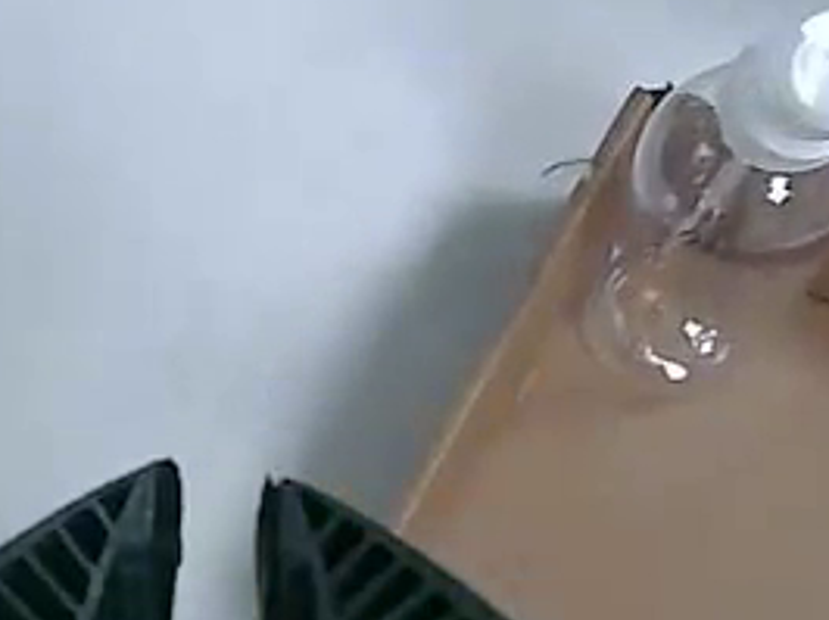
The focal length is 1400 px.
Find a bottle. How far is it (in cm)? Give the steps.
Position in the image: (755, 169)
Endpoints: (649, 124), (827, 245)
Size in the image = sqrt((827 - 649)^2 + (245 - 124)^2) = 215 px
Real size: about 3.9 cm
Depth = focal length * real size / size in the image = 1400 * 3.9 / 215 = 25.4 cm
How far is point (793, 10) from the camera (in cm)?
35.4
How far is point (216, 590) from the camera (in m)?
0.311
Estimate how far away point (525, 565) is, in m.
0.306
